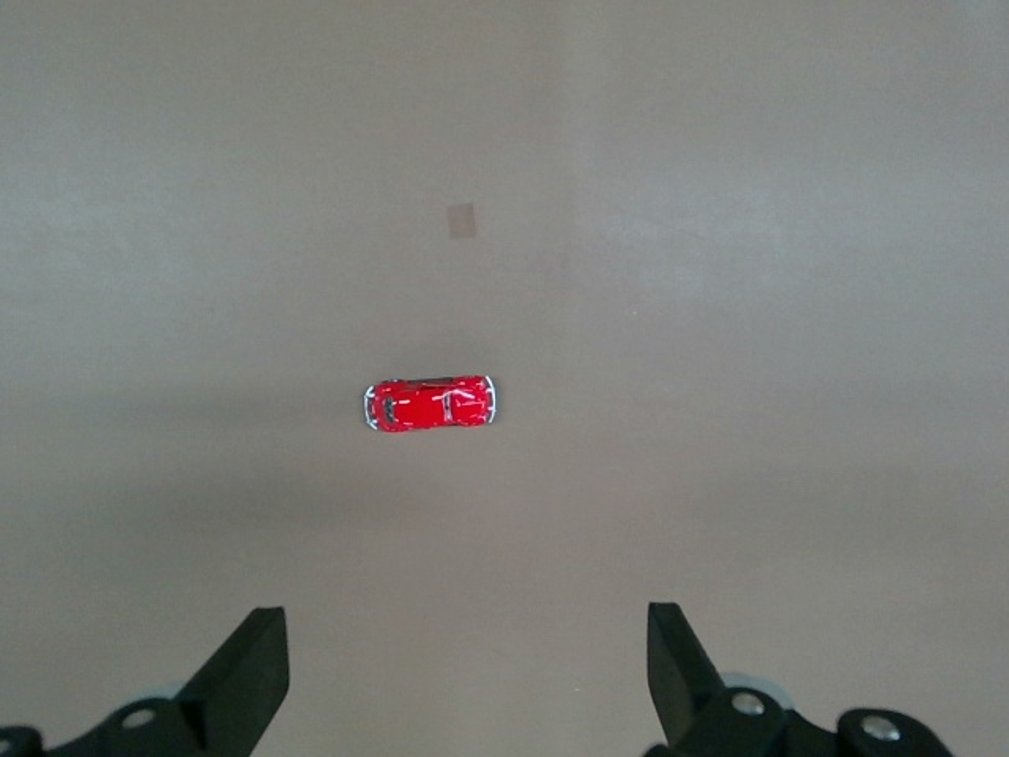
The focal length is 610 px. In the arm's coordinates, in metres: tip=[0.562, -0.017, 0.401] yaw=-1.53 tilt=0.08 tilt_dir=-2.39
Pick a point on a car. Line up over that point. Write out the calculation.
Car: pixel (453, 401)
Going straight down, the gripper lands at: (474, 391)
Error right in the image ~ -0.019 m
Error up in the image ~ -0.007 m
Image right, in the arm's axes = (cos(yaw), sin(yaw)) = (cos(-1.53), sin(-1.53)) = (0.041, -0.999)
Image up, in the arm's axes = (-sin(yaw), cos(yaw)) = (0.999, 0.041)
Move = error right * image right + error up * image up = -0.019 * (0.041, -0.999) + (-0.007) * (0.999, 0.041) = (-0.008, 0.019) m
New position = tip + move = (0.562, -0.017) + (-0.008, 0.019) = (0.554, 0.002) m
Distance to move = sqrt((-0.008)**2 + 0.019**2) = 0.021 m
Lined up to begin with (within 0.02 m)? 0.021 >= 0.02, so no
